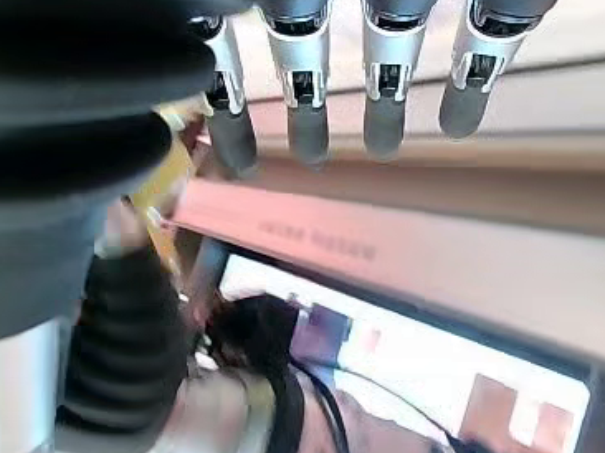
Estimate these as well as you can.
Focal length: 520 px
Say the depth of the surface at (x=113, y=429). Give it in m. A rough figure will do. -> 0.18 m
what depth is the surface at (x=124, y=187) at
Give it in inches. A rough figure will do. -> 3 in
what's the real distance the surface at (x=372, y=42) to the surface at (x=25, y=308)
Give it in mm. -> 106 mm
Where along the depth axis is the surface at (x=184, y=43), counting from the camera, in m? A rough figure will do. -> 0.07 m
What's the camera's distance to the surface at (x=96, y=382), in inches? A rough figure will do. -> 7 in
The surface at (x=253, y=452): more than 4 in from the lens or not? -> yep
